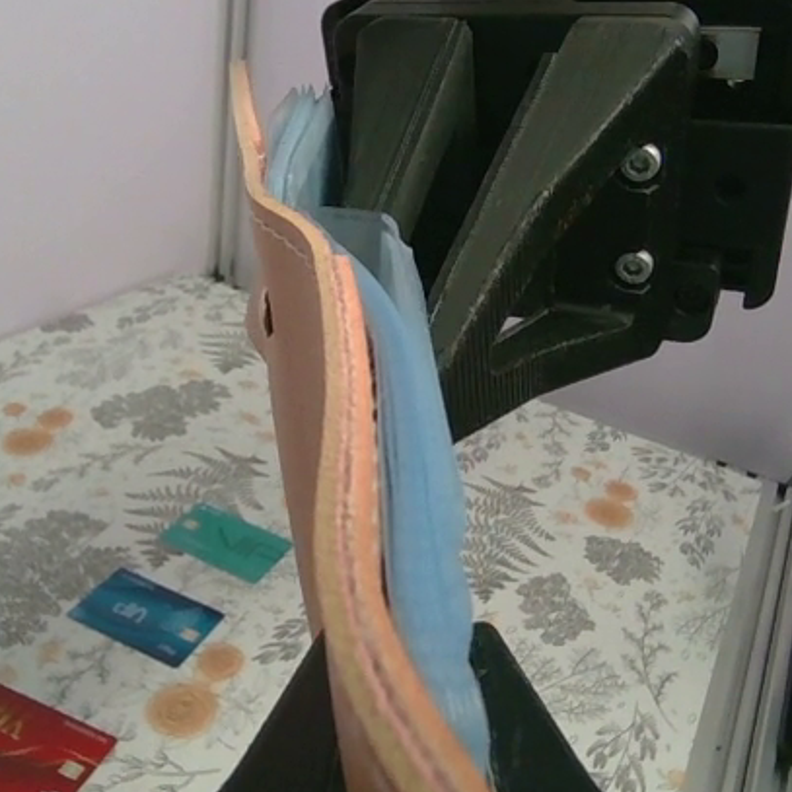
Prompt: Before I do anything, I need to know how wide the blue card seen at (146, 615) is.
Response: I'd put it at 4.6 centimeters.

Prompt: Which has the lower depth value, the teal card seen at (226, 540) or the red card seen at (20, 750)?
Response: The red card is closer to the camera.

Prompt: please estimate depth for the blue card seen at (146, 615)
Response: Maybe 53.9 centimeters.

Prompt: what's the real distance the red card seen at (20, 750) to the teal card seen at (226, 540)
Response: It's about 20.2 centimeters.

